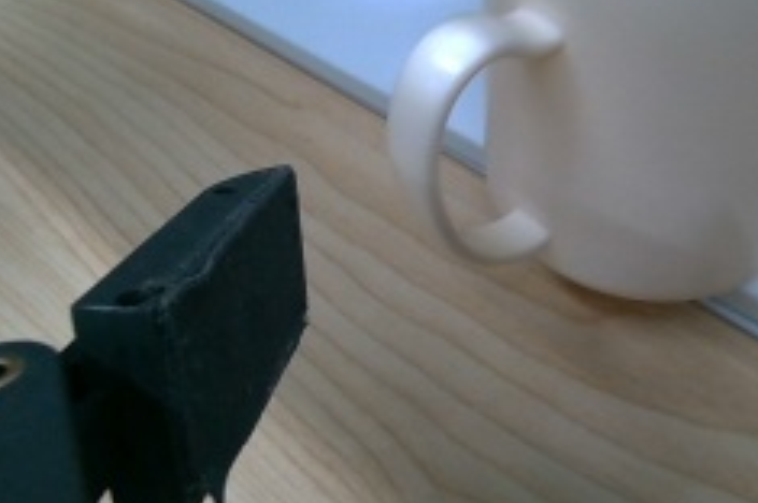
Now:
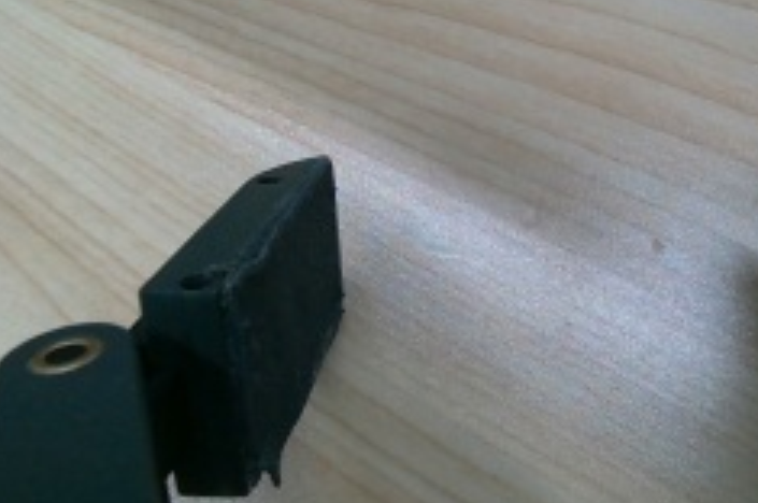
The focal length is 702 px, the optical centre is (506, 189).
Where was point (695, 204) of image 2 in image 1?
out of view
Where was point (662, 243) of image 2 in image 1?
out of view
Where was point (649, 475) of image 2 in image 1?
out of view
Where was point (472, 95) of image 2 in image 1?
out of view
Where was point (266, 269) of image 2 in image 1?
on the gripper
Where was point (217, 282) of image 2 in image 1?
on the gripper
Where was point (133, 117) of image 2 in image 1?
out of view
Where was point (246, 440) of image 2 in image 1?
on the gripper
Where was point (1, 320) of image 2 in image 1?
out of view
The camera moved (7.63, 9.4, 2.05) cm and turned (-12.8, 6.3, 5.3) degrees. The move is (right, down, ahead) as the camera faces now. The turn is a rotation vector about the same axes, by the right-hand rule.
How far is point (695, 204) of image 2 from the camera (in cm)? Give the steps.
Match in image 1: out of view, so can't triangulate
Depth by eye ≈ 11.5 cm
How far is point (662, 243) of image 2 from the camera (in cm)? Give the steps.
Match in image 1: out of view, so can't triangulate
Depth by eye ≈ 11.1 cm
